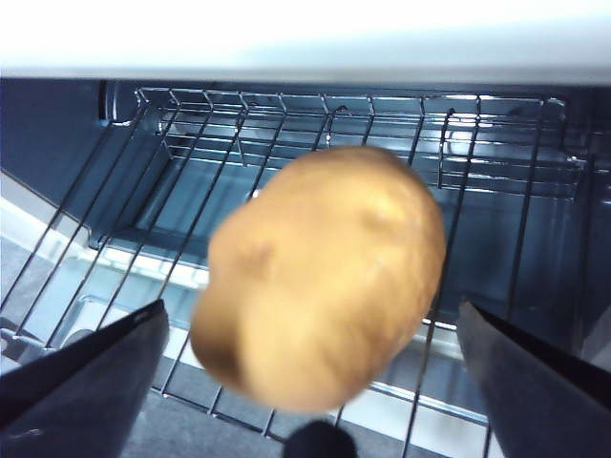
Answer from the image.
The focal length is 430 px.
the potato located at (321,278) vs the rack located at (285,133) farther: rack
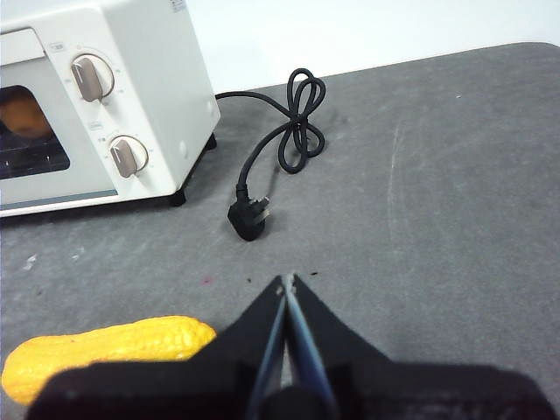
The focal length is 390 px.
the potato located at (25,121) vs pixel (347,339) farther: potato located at (25,121)
